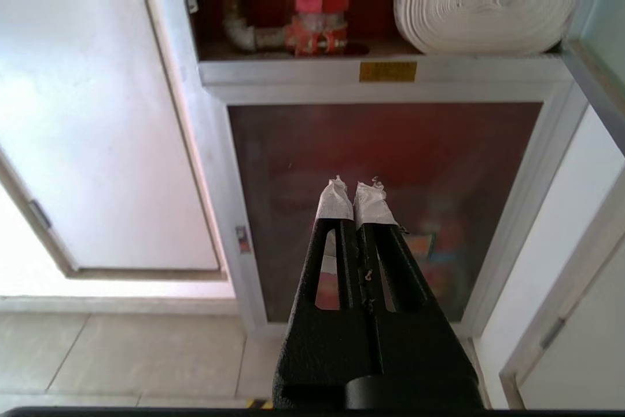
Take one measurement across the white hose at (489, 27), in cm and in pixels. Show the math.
Actual size ~ 25.6 cm
Opposite edges: (397, 27), (566, 27)
Size in the image = 566 - 397 = 169 px
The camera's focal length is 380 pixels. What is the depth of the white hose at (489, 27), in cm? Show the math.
Depth = focal length * actual size / size in the image = 380 * 25.6 / 169 = 57.6 cm
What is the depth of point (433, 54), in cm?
59.7
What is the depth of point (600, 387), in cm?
61.7
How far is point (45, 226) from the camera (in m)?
1.153
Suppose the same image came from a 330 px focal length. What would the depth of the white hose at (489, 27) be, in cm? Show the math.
Depth = focal length * actual size / size in the image = 330 * 25.6 / 169 = 50.0 cm
